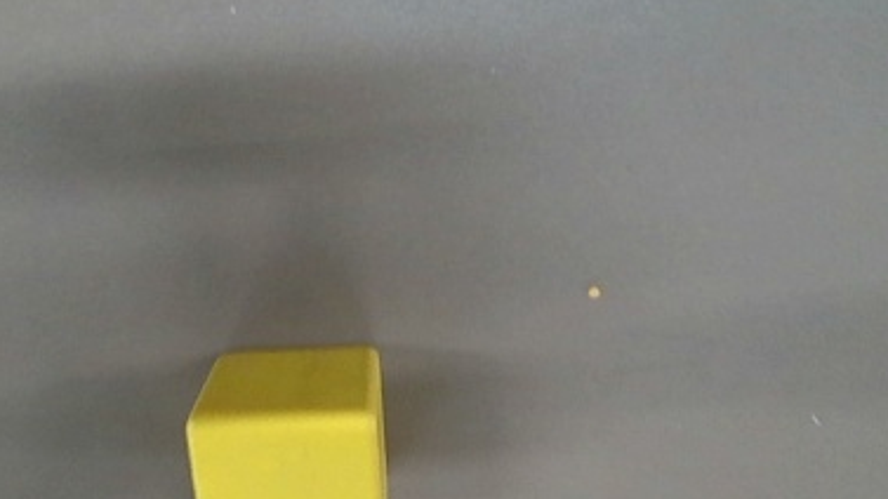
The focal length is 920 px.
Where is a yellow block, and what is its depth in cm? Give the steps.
Location: (290, 464)
Opposite edges: (192, 470), (385, 460)
Size in pixels = √((385 − 192)² + (470 − 460)²) = 193 px
Actual size ≈ 5.0 cm
Depth = focal length × actual size / size in pixels = 920 × 5.0 / 193 = 23.8 cm
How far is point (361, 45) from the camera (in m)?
0.250
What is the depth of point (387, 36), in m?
0.250
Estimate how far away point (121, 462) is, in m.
0.290
